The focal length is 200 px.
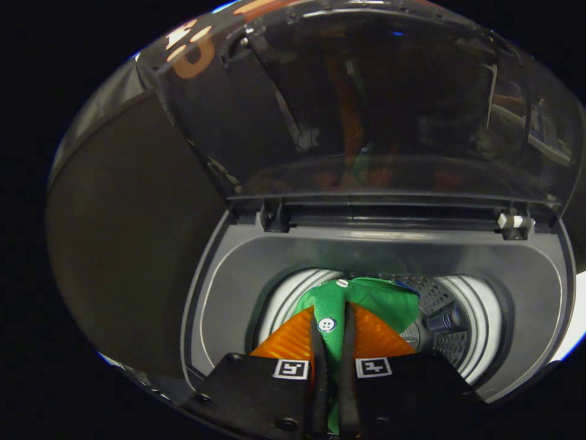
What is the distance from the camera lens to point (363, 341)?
8.4 centimetres

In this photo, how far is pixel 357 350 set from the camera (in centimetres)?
7.8

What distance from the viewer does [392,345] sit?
74 millimetres

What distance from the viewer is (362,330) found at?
9.6cm

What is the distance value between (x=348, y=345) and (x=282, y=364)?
4.0 centimetres

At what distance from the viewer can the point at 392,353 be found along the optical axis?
0.221 feet

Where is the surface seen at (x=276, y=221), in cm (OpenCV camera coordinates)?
(-1.8, 0.2, 21.3)

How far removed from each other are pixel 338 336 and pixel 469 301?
19.5 centimetres

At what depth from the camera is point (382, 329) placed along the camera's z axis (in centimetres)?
9.3

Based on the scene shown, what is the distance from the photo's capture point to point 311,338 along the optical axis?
95 millimetres

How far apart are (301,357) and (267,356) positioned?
0.02 metres

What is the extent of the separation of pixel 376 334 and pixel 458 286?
0.581 feet

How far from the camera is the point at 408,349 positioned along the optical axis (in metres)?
0.07

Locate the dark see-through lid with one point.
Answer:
[377,104]

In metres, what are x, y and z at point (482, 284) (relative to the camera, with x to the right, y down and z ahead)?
(0.226, 0.094, 0.141)

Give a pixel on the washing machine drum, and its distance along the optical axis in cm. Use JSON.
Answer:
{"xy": [463, 318], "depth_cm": 14.6}

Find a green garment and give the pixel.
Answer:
[380,302]
